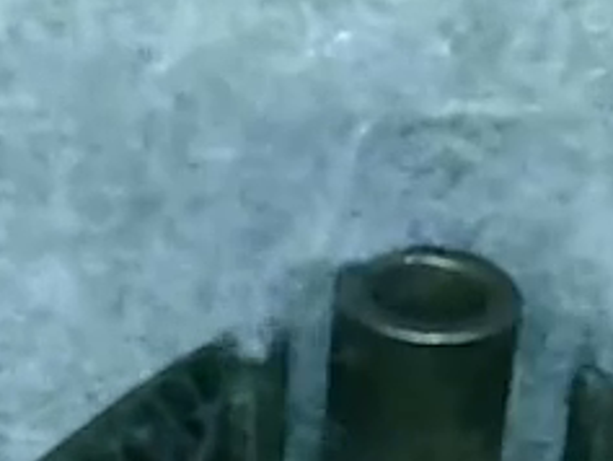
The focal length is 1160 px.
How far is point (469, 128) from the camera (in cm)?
11.3
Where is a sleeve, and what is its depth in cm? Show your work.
Position in the image: (412, 400)
Opposite edges: (325, 429), (503, 445)
Span in the image = sqrt((503 - 325)**2 + (445 - 429)**2) = 179 px
True span ~ 1.8 cm
Depth = focal length * true span / span in the image = 1160 * 1.8 / 179 = 11.7 cm
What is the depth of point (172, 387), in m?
0.113
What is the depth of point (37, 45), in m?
0.111
